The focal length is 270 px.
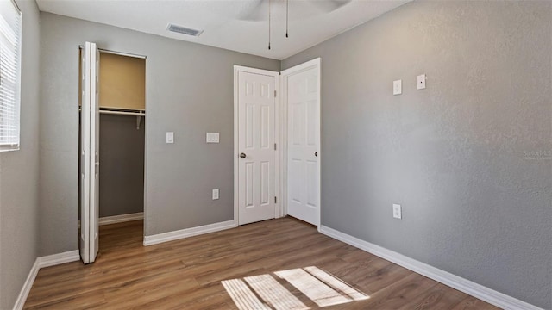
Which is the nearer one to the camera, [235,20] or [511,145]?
[511,145]

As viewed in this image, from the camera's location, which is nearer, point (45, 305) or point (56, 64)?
point (45, 305)

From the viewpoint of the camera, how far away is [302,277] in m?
2.20

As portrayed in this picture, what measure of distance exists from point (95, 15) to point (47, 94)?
33.9 inches

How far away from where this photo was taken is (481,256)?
192 centimetres

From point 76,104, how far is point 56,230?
1.21 meters

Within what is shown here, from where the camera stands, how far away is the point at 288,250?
9.10 ft

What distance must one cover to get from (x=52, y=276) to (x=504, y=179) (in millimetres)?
3569

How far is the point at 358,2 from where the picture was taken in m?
2.32

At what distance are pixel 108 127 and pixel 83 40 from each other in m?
1.36

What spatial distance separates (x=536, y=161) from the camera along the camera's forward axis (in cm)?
168

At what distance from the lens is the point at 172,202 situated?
3117 mm

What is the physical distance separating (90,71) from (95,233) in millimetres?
1507

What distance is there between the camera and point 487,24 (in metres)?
1.87

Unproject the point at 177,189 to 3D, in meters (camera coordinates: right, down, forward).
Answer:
(-1.16, 0.41, 3.14)

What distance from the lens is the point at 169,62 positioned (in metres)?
3.06

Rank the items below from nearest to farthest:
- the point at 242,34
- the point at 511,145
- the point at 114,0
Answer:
1. the point at 511,145
2. the point at 114,0
3. the point at 242,34

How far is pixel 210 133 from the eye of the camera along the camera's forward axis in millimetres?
3348

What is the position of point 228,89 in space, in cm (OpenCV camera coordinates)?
(-62, -86, 346)

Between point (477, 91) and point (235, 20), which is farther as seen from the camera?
point (235, 20)

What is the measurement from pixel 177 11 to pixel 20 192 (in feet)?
6.22

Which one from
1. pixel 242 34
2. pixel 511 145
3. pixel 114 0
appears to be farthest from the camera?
pixel 242 34

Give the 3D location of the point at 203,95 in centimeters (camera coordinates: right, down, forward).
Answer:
(-89, -74, 330)
